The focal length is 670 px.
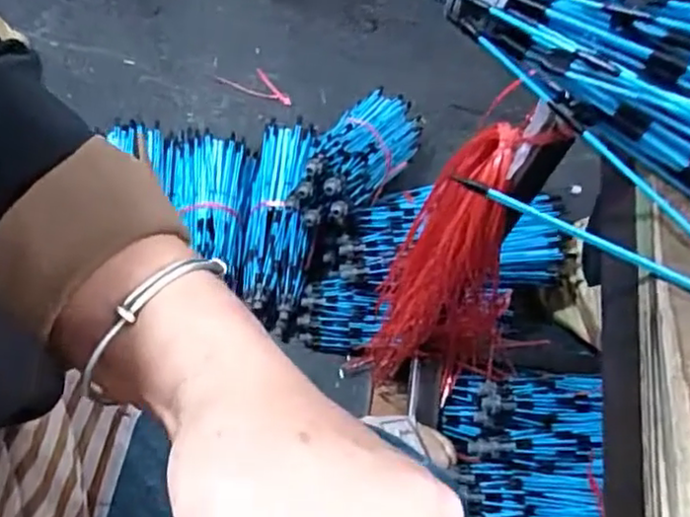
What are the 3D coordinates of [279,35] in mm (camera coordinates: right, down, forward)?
(-140, -466, 1404)

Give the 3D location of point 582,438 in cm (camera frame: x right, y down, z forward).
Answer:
(26.5, 20.3, 77.1)

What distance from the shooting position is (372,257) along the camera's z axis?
0.980 meters

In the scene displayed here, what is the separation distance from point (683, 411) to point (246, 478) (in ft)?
0.599

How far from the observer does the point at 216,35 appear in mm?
1449

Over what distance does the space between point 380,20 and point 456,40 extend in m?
0.188

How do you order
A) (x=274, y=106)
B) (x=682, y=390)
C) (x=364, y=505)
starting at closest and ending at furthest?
(x=364, y=505), (x=682, y=390), (x=274, y=106)

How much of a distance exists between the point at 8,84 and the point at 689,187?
281 millimetres

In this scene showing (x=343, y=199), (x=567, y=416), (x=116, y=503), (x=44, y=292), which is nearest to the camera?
(x=44, y=292)

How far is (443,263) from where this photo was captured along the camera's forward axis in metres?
0.629

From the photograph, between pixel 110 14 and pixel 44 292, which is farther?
pixel 110 14

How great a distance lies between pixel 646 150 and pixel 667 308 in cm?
6.9

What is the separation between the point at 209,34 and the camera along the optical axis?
145.2 centimetres

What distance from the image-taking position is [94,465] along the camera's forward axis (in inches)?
12.90

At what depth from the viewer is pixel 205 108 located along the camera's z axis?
4.393 feet

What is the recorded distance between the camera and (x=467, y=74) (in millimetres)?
1236

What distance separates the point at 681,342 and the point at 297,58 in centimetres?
121.0

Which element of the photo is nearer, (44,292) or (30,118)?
(44,292)

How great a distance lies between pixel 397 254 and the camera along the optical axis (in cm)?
96.1

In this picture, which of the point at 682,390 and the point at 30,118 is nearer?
the point at 30,118

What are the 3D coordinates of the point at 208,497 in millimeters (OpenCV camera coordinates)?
(-34, 59, 159)

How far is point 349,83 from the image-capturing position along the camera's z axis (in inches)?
52.42
